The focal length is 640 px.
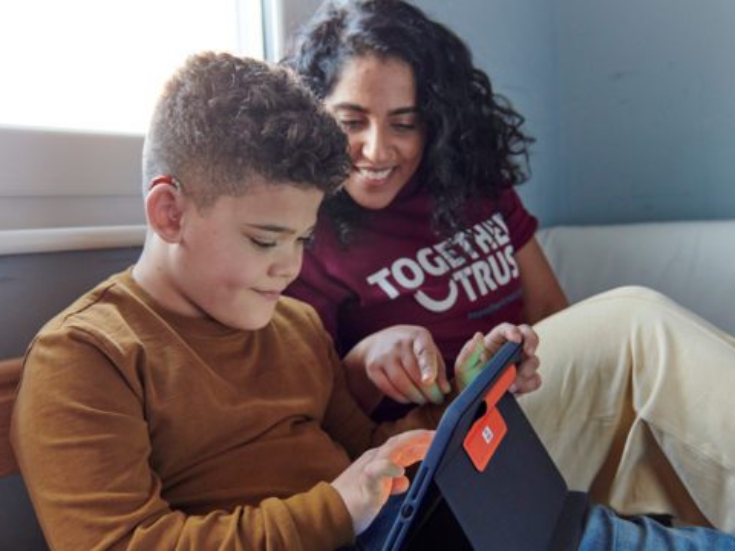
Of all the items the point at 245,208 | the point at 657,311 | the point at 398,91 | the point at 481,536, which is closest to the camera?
the point at 481,536

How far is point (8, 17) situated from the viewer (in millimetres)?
764

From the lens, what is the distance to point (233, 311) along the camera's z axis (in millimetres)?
598

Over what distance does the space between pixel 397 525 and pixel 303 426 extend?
9.9 inches

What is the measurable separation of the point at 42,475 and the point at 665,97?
1628mm

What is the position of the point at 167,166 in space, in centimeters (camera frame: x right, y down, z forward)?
(-18, -10, 58)

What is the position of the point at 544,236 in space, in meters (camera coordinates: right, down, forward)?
(0.45, -0.10, 1.60)

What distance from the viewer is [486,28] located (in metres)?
1.50

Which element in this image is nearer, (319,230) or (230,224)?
(230,224)

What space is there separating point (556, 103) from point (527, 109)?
0.17 meters

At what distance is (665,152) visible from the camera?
5.35 feet

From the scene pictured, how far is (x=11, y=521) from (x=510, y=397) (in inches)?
21.2

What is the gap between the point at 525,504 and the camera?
21.3 inches

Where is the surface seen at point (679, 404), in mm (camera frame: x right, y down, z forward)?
(323, 134, 651)

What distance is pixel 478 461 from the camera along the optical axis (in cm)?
49

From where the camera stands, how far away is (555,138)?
1783mm

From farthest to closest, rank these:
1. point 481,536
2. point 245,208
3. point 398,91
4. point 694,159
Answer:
point 694,159, point 398,91, point 245,208, point 481,536

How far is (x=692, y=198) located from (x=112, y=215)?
1.41 meters

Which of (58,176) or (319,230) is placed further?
(319,230)

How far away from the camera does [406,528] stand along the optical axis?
42 cm

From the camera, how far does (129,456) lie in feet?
1.60

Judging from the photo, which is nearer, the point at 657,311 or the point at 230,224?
the point at 230,224

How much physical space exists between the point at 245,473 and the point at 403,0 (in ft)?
2.42
